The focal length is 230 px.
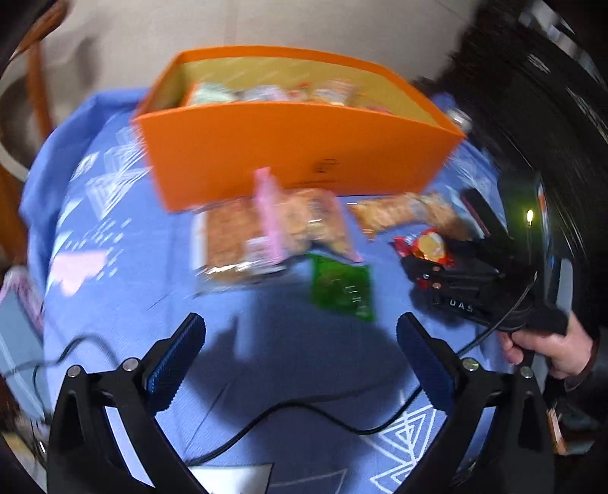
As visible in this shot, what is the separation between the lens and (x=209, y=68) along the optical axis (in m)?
0.247

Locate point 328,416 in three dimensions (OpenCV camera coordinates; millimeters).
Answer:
(23, 136, 155)

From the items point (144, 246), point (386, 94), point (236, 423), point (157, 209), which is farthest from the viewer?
point (386, 94)

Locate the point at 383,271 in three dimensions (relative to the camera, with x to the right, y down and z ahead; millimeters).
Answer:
(85, 21, 230)

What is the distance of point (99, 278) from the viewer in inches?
6.59

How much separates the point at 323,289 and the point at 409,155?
0.566ft

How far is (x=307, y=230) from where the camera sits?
0.182 meters

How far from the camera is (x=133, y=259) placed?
186 millimetres

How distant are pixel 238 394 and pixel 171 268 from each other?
0.408ft

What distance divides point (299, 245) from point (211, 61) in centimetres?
30.5

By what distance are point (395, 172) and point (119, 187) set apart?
0.336 m

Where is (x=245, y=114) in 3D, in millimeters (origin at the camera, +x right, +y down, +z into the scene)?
(-39, -97, 143)

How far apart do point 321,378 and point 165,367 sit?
13.8 centimetres

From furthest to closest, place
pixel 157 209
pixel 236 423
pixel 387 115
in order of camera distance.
pixel 157 209
pixel 387 115
pixel 236 423

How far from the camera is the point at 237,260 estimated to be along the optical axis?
0.575 feet

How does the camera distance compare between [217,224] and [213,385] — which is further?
[217,224]

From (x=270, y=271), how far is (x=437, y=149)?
22.8 cm

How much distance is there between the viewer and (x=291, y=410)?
15.4 centimetres

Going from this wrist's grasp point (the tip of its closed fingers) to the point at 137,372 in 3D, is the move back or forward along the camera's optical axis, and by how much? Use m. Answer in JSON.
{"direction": "back", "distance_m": 0.072}

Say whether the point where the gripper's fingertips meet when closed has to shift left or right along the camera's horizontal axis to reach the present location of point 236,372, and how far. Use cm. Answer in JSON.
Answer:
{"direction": "left", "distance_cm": 5.0}

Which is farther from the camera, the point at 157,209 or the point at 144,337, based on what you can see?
the point at 157,209

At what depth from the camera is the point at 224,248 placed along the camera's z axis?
17.9 centimetres

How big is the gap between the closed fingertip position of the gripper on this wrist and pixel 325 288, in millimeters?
56

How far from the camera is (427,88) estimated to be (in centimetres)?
36.6

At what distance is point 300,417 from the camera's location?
151 millimetres

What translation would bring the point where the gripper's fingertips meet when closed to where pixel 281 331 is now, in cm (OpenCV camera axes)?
(-1.5, 3.2, 5.4)

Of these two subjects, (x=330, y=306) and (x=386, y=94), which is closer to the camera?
(x=330, y=306)
